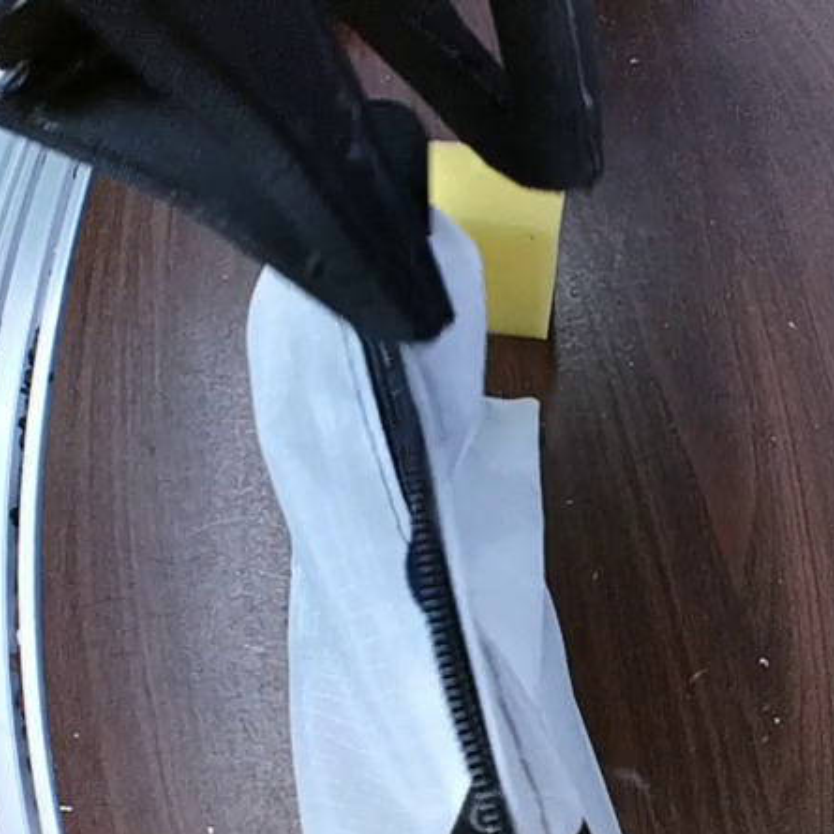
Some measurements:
Which way should I jog the tool to line it up with the white pouch, left or right?
A) left
B) right

A

How far above or below the gripper's pointing line is the yellow sponge block in the wrist camera image?
A) 8 cm up
B) 8 cm down

A

The yellow sponge block: how far in front of the fingers, along the direction the hand points?
A) 19 cm
B) 12 cm

B

